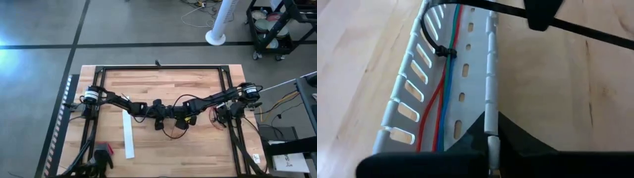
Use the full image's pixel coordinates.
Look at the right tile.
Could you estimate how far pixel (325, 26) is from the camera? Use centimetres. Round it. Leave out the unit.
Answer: 18
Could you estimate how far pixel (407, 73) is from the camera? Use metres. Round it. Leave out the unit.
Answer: 0.11
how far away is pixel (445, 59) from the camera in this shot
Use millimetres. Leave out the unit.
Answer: 142
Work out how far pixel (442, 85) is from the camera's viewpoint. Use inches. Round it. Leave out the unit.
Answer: 5
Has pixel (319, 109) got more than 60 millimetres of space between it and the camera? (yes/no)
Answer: Yes.
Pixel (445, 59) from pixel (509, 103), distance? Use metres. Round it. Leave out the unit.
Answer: 0.07
